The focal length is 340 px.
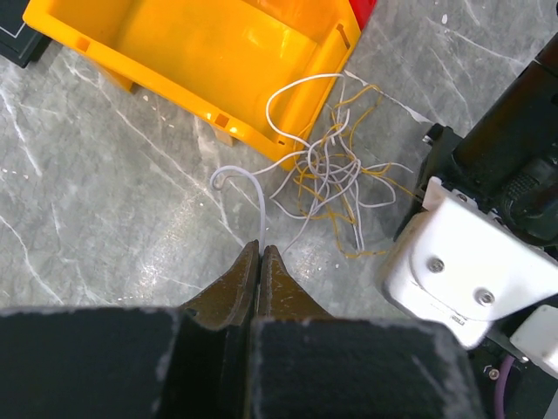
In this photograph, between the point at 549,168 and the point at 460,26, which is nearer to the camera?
the point at 549,168

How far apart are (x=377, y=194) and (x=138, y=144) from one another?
0.204 m

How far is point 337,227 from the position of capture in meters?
0.294

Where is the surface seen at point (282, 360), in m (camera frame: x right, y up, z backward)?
(0.000, -0.014, -0.031)

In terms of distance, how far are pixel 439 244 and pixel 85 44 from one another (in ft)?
0.695

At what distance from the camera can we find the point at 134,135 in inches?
10.71

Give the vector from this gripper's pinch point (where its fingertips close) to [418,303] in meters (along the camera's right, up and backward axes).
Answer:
(0.058, -0.016, 0.023)

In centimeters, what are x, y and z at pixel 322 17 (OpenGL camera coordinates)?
(3.2, 14.1, -24.6)

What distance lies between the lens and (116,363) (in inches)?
1.22

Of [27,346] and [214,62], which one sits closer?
[27,346]

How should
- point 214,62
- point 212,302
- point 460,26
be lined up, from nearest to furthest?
point 212,302 → point 214,62 → point 460,26

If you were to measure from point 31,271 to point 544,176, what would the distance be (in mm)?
341

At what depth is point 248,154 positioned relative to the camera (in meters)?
0.283

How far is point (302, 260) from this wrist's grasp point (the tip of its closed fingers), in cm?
14.7

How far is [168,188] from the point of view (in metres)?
0.277

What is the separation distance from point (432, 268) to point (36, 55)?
313mm

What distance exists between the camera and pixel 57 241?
270mm

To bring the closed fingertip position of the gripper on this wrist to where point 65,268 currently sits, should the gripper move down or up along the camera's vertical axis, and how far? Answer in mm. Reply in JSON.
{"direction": "down", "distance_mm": 28}

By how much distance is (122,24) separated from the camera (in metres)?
0.261

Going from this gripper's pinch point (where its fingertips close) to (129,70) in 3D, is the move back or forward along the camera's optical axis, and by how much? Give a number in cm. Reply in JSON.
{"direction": "forward", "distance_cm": 4.6}

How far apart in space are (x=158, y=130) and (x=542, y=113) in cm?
24.7

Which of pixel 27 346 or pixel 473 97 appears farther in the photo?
pixel 473 97

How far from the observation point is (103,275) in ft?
0.901

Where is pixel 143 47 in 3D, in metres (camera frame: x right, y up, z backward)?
(-0.106, 0.129, -0.266)

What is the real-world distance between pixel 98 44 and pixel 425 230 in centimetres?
20.0

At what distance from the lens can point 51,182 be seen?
26.7 cm

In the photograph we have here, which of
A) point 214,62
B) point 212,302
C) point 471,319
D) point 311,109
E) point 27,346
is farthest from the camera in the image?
point 214,62
